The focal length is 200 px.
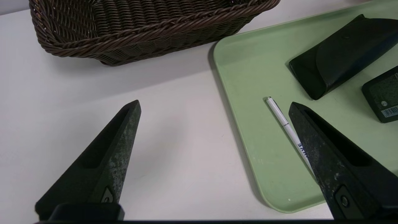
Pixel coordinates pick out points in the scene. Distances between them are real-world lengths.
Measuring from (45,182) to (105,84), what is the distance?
16.1cm

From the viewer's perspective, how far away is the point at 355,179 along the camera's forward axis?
0.223 feet

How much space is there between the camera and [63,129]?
0.971ft

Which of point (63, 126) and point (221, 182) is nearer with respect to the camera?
point (221, 182)

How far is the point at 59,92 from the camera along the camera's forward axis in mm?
313

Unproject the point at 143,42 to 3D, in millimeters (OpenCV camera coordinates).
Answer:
(-71, -92, 259)

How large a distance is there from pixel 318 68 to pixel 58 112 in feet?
1.27

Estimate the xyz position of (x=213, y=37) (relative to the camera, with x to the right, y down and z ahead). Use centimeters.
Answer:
(2.3, -12.0, 31.6)

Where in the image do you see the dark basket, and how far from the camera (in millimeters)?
[140, 28], 227 millimeters

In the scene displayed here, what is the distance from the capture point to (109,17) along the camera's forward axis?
1.107ft

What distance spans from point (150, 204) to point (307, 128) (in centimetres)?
23.1

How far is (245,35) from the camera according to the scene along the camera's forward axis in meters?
0.33

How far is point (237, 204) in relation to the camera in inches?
10.31

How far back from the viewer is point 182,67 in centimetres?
32.3

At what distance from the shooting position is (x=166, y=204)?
264mm

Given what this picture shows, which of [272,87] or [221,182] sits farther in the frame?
[272,87]

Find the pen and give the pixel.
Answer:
(284, 120)

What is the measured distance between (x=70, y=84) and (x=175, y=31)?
0.20m
